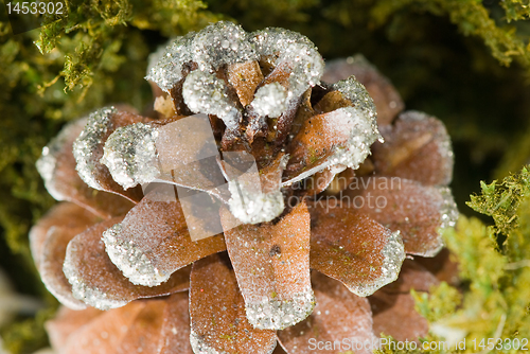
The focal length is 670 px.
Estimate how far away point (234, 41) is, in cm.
10.0
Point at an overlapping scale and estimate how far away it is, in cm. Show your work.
Position in the image: (272, 268)
Edge pixels: (266, 223), (281, 328)
Span in the image = sqrt((281 - 266)^2 + (328 - 223)^2) = 106 px
Physical span ≈ 1.6 cm
Distance from the camera = focal length * physical span / span in the image = 670 * 1.6 / 106 = 10.1 cm
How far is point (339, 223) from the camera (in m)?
0.110
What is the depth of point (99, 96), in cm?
14.3
